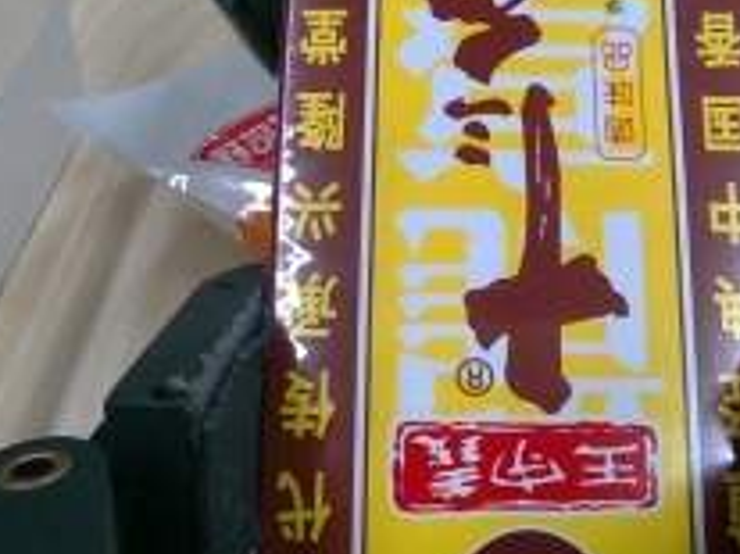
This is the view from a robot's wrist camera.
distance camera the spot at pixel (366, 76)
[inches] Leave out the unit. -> 3.3
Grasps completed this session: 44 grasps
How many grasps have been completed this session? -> 44 grasps
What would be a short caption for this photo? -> Printed box beside a dark gripper
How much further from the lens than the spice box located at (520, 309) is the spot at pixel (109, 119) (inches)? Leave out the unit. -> 5.4
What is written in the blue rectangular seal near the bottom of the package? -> The seal is red, not blue, and it reads 王守义.
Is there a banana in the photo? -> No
